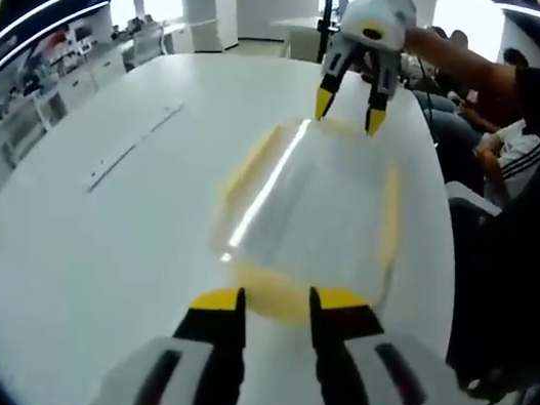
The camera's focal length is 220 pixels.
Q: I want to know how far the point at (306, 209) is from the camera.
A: 265 millimetres
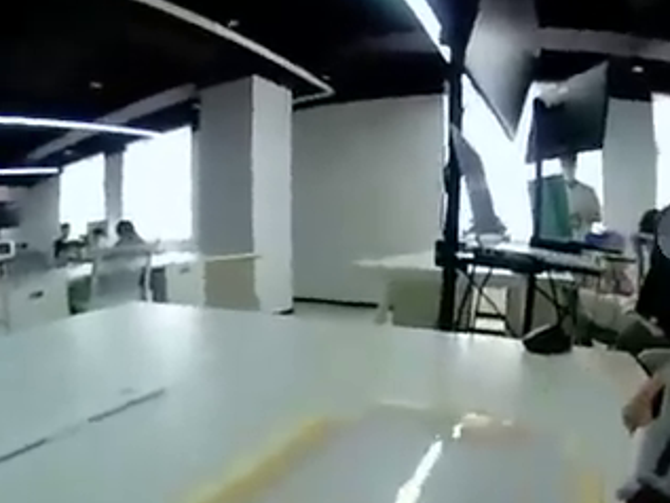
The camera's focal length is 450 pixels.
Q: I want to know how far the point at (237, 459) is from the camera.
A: 320 millimetres
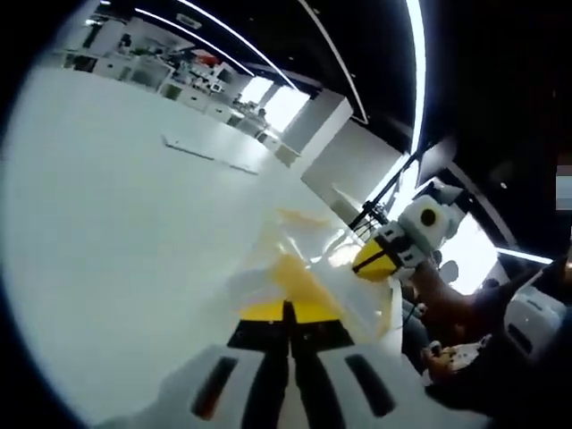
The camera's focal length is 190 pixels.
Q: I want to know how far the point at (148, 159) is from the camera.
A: 227 millimetres
